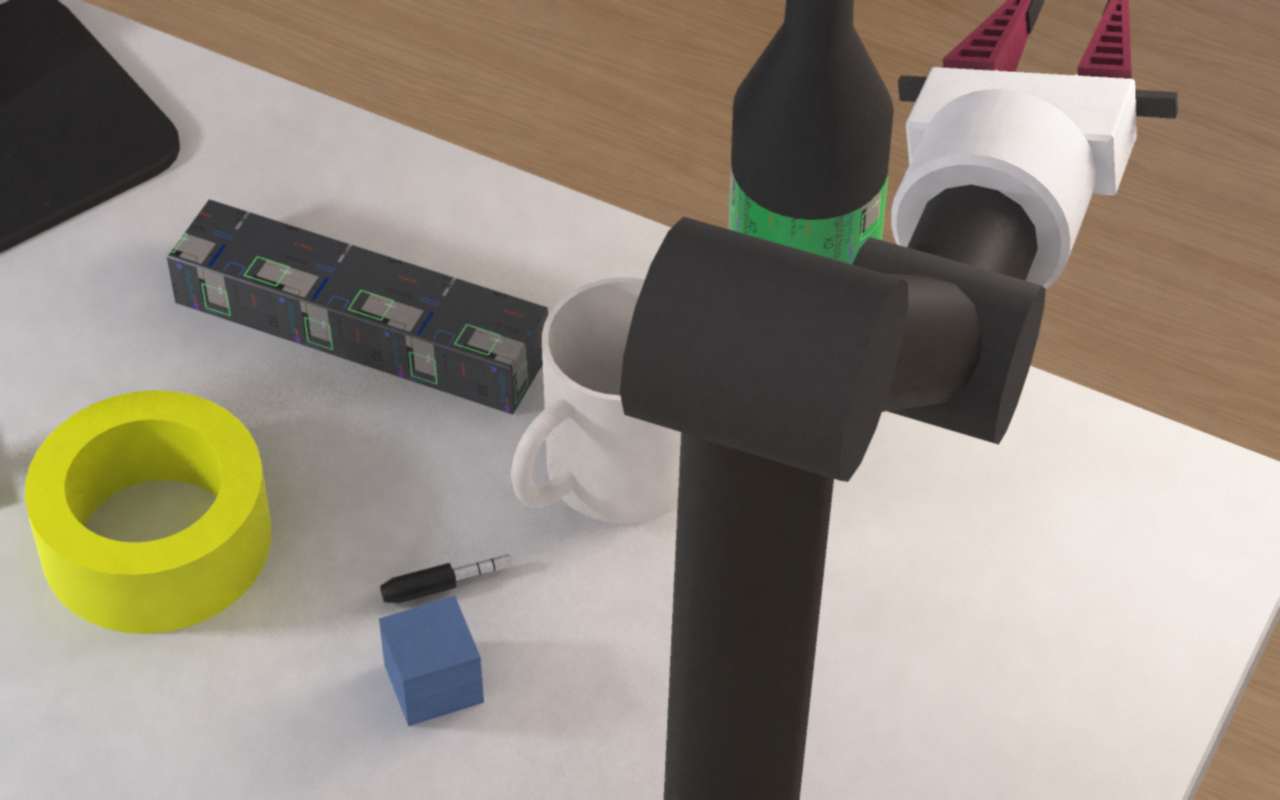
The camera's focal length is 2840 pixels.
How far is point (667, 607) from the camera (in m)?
1.38
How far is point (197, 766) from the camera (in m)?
1.32
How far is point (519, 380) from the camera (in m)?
1.45
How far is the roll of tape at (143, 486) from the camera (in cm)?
144.3
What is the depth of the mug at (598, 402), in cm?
142.6
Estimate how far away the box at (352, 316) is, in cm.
147.2
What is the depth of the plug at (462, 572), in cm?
138.8
